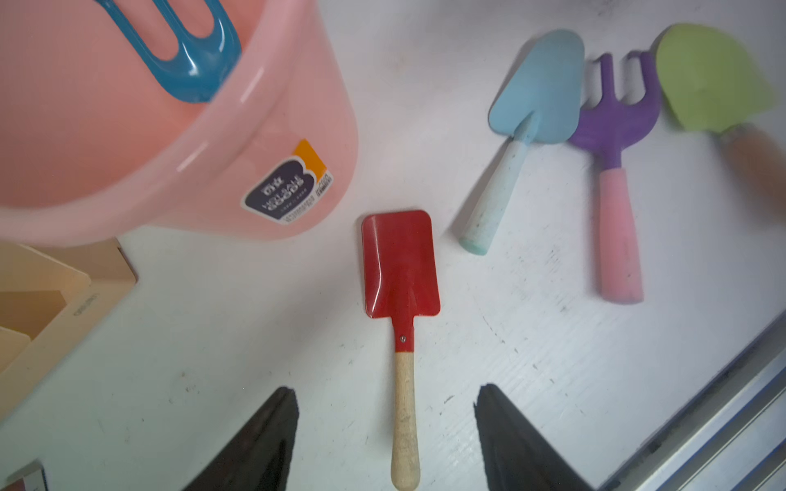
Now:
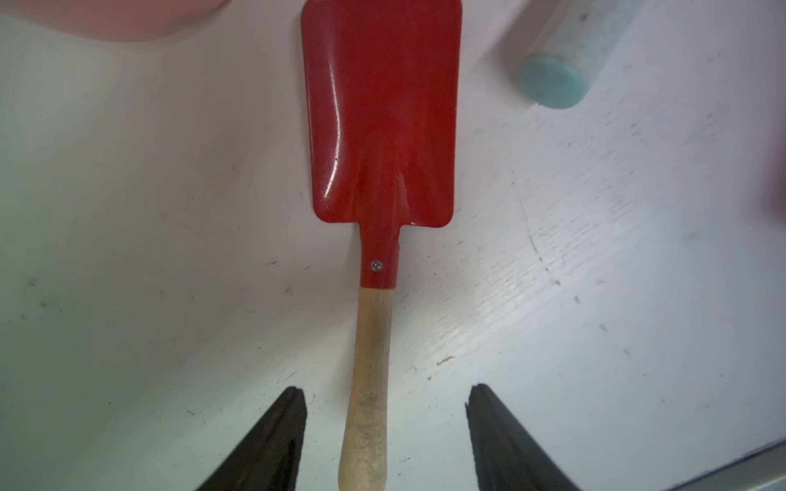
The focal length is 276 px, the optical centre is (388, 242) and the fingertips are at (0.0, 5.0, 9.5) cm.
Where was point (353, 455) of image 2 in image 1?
[399, 454]
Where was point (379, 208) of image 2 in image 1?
[401, 307]
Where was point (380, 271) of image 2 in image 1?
[405, 342]
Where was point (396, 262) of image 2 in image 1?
[413, 337]
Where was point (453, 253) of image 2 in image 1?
[444, 330]
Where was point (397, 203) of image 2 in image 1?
[411, 304]
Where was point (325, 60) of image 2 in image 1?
[373, 239]
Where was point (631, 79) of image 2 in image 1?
[513, 237]
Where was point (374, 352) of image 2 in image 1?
[406, 388]
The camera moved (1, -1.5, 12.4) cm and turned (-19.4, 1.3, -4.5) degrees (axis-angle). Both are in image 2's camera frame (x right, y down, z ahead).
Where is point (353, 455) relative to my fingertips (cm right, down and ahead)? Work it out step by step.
Match in image 1: (399, 454)
Lens distortion: small
Without the rotation = (399, 454) rotated by (19.4, -1.3, 4.5) degrees = (381, 332)
Shift in y = 332 - 455 = -123 px
Pixels from centre = 332 - 242 = 90 px
Depth = (focal length × move down - pixels from centre × move ahead) / shift = (276 × (-1.5) - 90 × 12.4) / (-123) = (-414 - 1116) / (-123) = -1530 / (-123) = 12.4 cm
Right of the camera ≈ -1.6 cm
Down from the camera ≈ 9.0 cm
From the fingertips = (right, down, depth) - fingertips = (-1.6, 9.0, 12.4) - (0.0, 5.0, 9.5) = (-1.6, 4.0, 2.9) cm
Between the fingers? no
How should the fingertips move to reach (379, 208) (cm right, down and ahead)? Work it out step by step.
Match in image 1: (401, 307)
Lens distortion: small, but non-square pixels can throw off triangulation
Estimated depth ≈ 13.0 cm
Right of the camera = (x - centre x) × depth / focal length = (379 - 388) × 13.0 / 276 = -0.4 cm
Down from the camera = (y - centre y) × depth / focal length = (208 - 242) × 13.0 / 276 = -1.6 cm
From the fingertips = (right, down, depth) - fingertips = (-0.4, -1.6, 13.0) - (0.0, 5.0, 9.5) = (-0.4, -6.6, 3.5) cm
Between the fingers? no
